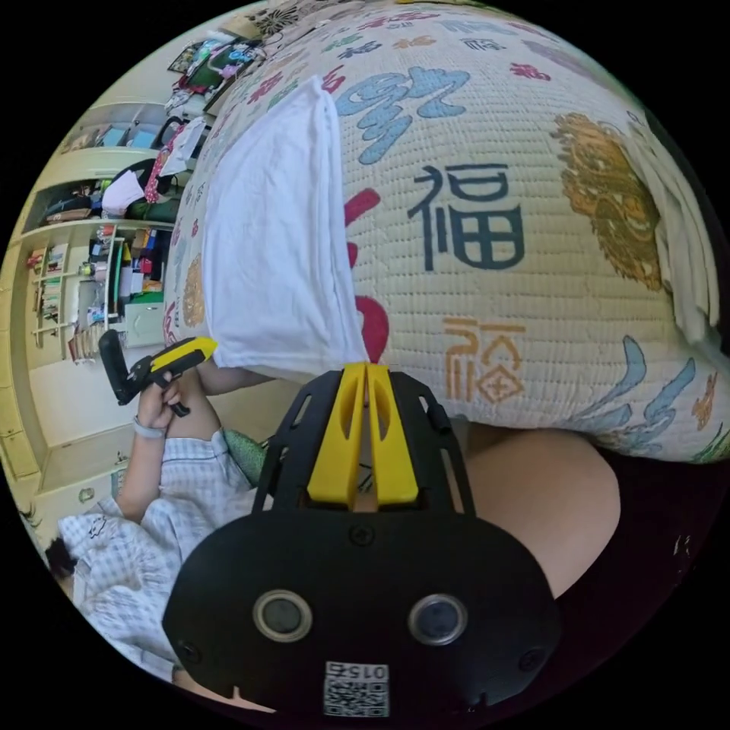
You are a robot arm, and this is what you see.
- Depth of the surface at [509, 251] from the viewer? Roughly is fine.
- around 0.10 m
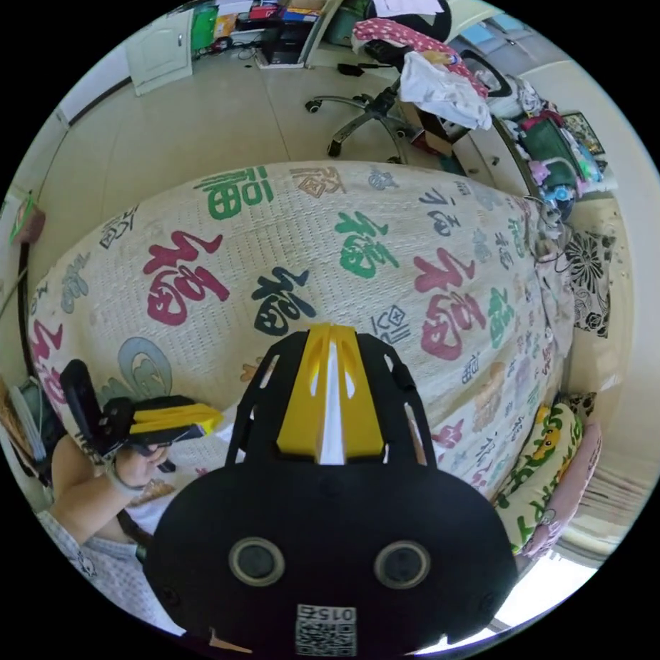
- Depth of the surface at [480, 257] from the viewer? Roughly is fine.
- around 0.35 m
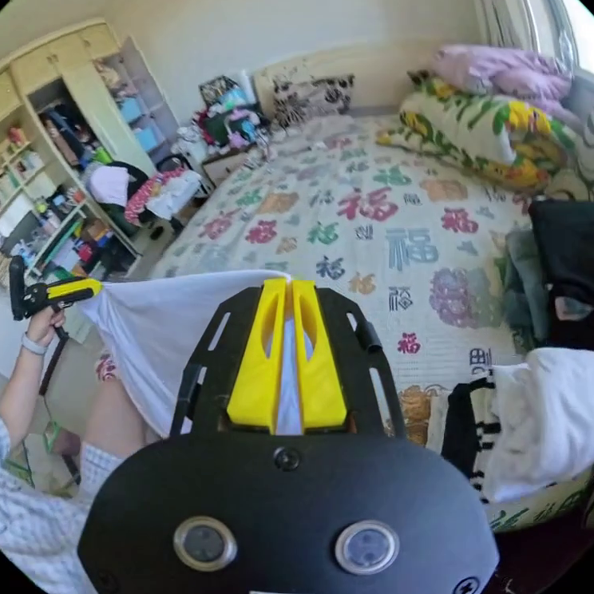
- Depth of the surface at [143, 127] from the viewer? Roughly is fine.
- around 1.85 m
